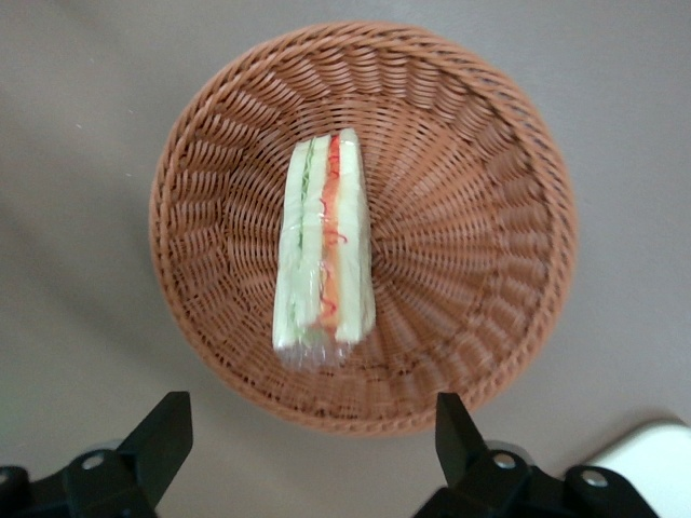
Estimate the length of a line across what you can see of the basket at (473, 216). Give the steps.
Physical size ≈ 28.8 cm
Opposite edges: (169, 307), (556, 149)
Size in the image = √((556 − 169)² + (307 − 149)²) = 418 px
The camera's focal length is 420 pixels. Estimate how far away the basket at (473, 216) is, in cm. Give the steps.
Depth = focal length × physical size ÷ size in the image = 420 × 28.8 ÷ 418 = 28.9 cm
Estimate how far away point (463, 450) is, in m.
0.114
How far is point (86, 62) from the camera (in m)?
0.321
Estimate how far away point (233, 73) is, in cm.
26.2
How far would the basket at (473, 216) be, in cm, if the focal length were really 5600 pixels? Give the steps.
Depth = focal length × physical size ÷ size in the image = 5600 × 28.8 ÷ 418 = 385.8 cm
